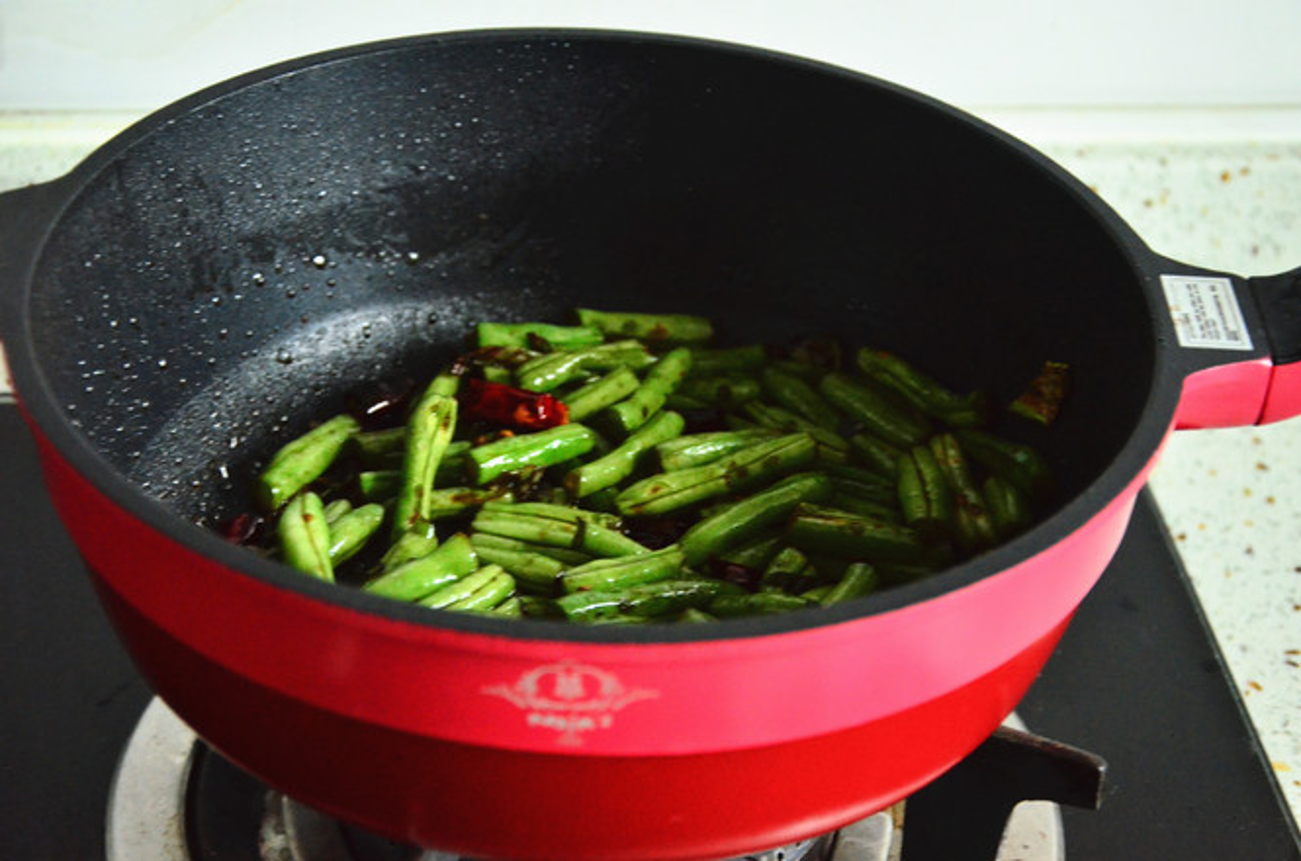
1. What does the black non-stick wok interior measure lengthwise?
A) 3.6cm
B) 29.4cm
C) 7.2cm
D) 14.6cm
B
2. What does the green bean at (717, 476) measure lengthwise?
A) 10.8cm
B) 5.3cm
B
3. How wide is the dried red chili pepper at (511, 406) from the gripper's point of view? Give it in cm.
1.0cm
